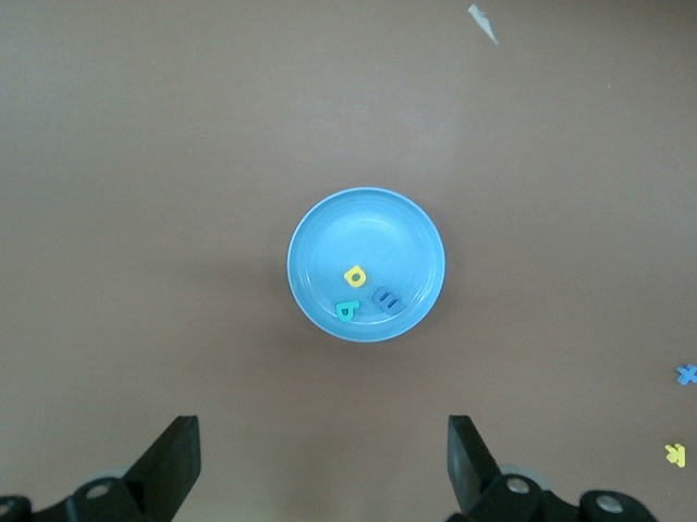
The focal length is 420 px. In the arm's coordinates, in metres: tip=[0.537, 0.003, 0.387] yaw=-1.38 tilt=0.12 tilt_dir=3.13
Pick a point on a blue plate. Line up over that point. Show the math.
Blue plate: at (368, 228)
Going straight down, the gripper lands at: (351, 252)
Offset right in the image ≈ 0.023 m
Offset up in the image ≈ 0.030 m
Image right, in the arm's axes = (cos(yaw), sin(yaw)) = (cos(-1.38), sin(-1.38)) = (0.190, -0.982)
Image up, in the arm's axes = (-sin(yaw), cos(yaw)) = (0.982, 0.190)
Move = offset right × image right + offset up × image up = 0.023 × (0.190, -0.982) + 0.030 × (0.982, 0.190) = (0.034, -0.017) m
Target = tip + move = (0.537, 0.003) + (0.034, -0.017) = (0.571, -0.014) m
Length of the move = √(0.034² + (-0.017)²) = 0.038 m
Lined up to begin with (within 0.02 m)? 0.038 ≥ 0.02, so no
